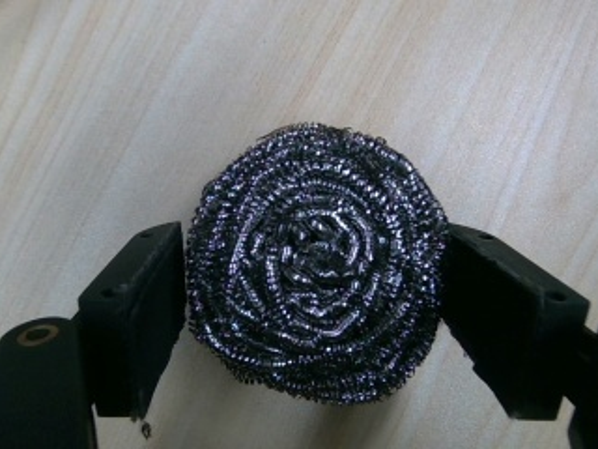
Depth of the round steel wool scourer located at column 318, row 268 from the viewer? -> The camera is 0.077m from the round steel wool scourer located at column 318, row 268.
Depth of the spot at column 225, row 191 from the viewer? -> The camera is 0.082m from the spot at column 225, row 191.
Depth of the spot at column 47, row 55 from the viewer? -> The camera is 0.115m from the spot at column 47, row 55.
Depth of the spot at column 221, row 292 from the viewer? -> The camera is 0.078m from the spot at column 221, row 292.
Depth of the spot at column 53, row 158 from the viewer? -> The camera is 0.114m from the spot at column 53, row 158.
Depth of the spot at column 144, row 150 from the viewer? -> The camera is 0.116m from the spot at column 144, row 150.
